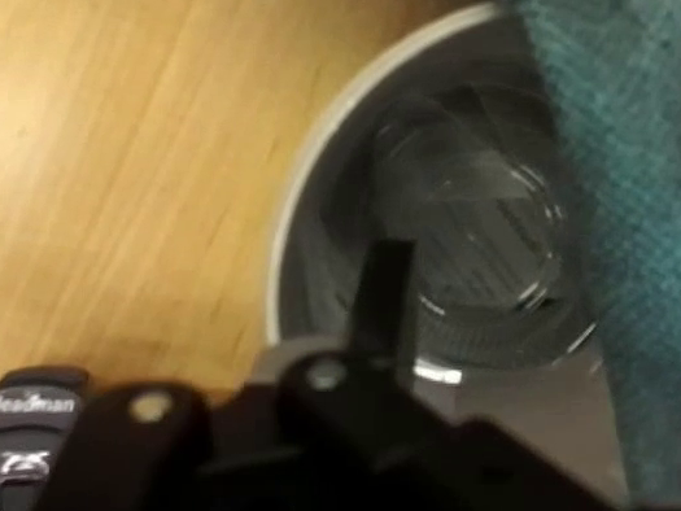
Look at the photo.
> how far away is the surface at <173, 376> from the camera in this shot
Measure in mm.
277 mm
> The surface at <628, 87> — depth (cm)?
13 cm
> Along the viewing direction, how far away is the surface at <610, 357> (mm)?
144 mm
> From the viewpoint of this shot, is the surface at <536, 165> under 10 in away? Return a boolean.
true
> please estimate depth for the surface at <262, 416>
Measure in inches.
5 in
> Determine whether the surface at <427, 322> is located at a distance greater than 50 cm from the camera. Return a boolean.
false
